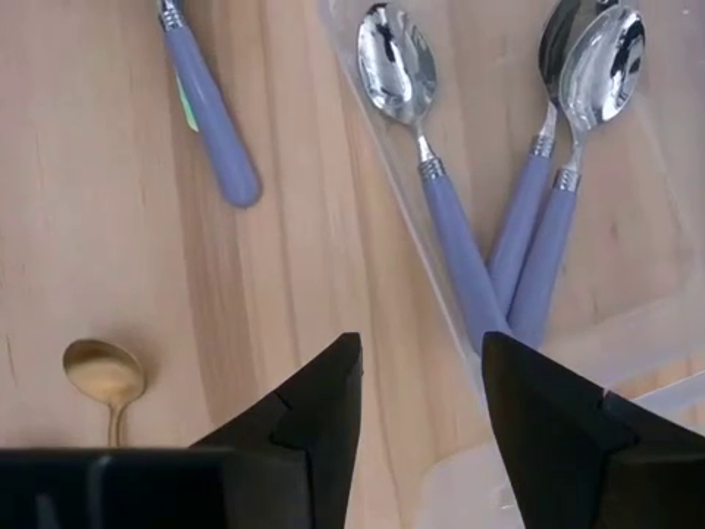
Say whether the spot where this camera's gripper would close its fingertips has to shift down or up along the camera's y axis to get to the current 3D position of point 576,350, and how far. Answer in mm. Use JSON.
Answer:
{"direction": "down", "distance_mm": 23}

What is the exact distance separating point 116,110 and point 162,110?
2.3 centimetres

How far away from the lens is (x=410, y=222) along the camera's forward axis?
0.759 feet

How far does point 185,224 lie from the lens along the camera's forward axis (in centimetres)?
24.2

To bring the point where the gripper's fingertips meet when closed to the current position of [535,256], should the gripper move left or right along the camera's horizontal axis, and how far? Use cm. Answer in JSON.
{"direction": "right", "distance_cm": 6.7}

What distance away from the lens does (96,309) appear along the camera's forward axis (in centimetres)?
24.7

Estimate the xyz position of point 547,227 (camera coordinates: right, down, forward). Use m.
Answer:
(0.090, -0.017, 0.213)

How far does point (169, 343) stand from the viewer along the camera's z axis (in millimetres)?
244

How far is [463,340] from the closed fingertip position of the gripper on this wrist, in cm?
12.9

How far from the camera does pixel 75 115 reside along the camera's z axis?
0.246 meters

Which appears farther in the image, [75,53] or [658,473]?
[75,53]

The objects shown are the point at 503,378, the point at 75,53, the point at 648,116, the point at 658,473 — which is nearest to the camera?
the point at 658,473

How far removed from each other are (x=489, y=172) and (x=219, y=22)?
0.500 ft

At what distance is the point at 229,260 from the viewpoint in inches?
9.45

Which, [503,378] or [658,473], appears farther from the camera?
[503,378]

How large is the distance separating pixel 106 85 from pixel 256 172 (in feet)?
0.287

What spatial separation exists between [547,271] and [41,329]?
252mm

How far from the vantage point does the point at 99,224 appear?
0.806 feet

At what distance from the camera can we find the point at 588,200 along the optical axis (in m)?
0.223

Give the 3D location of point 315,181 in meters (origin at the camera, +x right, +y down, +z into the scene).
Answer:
(-0.018, -0.041, 0.235)

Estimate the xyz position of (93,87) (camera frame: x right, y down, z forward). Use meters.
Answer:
(-0.129, -0.088, 0.244)

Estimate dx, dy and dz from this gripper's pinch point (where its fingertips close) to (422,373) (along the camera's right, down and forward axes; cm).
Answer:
(1.7, 3.5, 12.4)

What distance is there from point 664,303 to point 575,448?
0.196 m

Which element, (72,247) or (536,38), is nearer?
(536,38)

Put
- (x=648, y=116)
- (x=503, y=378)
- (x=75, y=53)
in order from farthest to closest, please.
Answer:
(x=75, y=53)
(x=648, y=116)
(x=503, y=378)

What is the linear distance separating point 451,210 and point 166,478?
7.70 inches

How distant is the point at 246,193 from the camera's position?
9.18 inches
